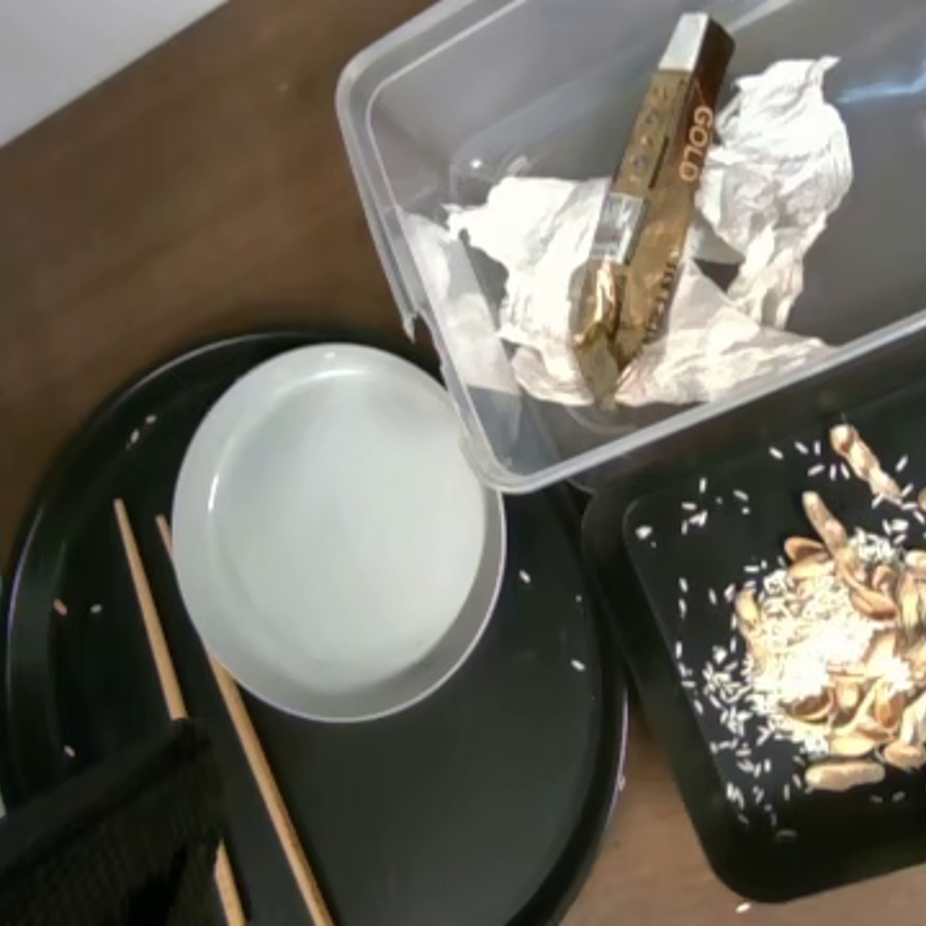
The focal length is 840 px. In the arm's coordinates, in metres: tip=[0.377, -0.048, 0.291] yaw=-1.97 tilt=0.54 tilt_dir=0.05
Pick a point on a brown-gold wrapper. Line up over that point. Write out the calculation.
Brown-gold wrapper: at (644, 155)
Spot straight below the gripper: (740, 573)
Gap right in the picture ≈ -0.038 m
Gap up in the picture ≈ 0.183 m
Picture right, in the arm's axes = (cos(yaw), sin(yaw)) = (cos(-1.97), sin(-1.97)) = (-0.389, -0.921)
Picture up, in the arm's axes = (-sin(yaw), cos(yaw)) = (0.921, -0.389)
Move = gap right × picture right + gap up × picture up = -0.038 × (-0.389, -0.921) + 0.183 × (0.921, -0.389) = (0.183, -0.036) m
Target = tip + move = (0.377, -0.048) + (0.183, -0.036) = (0.560, -0.084) m
Length of the move = √(0.183² + (-0.036)²) = 0.187 m
Lined up before the move (within 0.02 m)? 0.187 ≥ 0.02, so no
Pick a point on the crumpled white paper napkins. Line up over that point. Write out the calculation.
Crumpled white paper napkins: at (518, 258)
Spot straight below the gripper: (740, 573)
Gap right in the picture ≈ -0.099 m
Gap up in the picture ≈ 0.144 m
Picture right, in the arm's axes = (cos(yaw), sin(yaw)) = (cos(-1.97), sin(-1.97)) = (-0.389, -0.921)
Picture up, in the arm's axes = (-sin(yaw), cos(yaw)) = (0.921, -0.389)
Move = gap right × picture right + gap up × picture up = -0.099 × (-0.389, -0.921) + 0.144 × (0.921, -0.389) = (0.171, 0.035) m
Target = tip + move = (0.377, -0.048) + (0.171, 0.035) = (0.548, -0.013) m
Length of the move = √(0.171² + 0.035²) = 0.175 m
Lined up before the move (within 0.02 m)? 0.175 ≥ 0.02, so no
